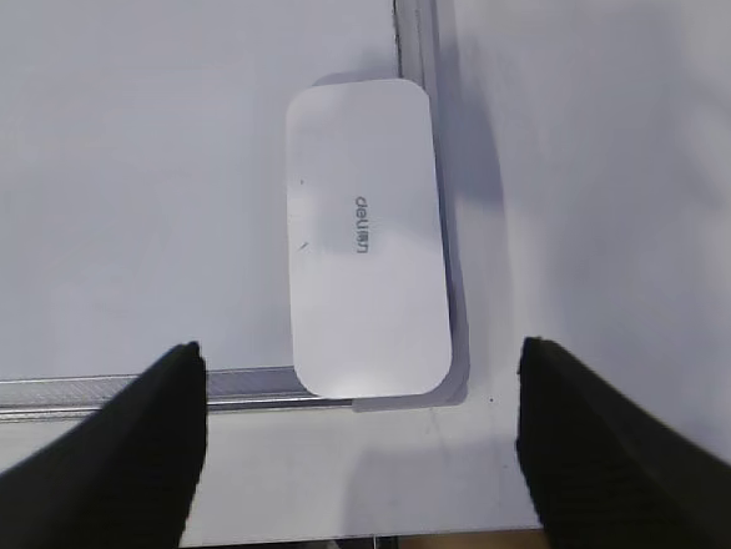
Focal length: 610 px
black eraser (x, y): Not found.
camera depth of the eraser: 239mm.
